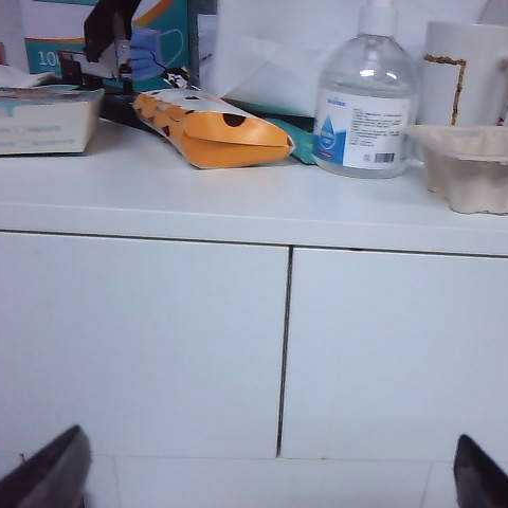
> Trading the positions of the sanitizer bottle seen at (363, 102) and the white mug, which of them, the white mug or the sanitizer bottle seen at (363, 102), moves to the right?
the sanitizer bottle
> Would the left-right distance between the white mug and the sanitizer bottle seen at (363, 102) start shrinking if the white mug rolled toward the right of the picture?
no
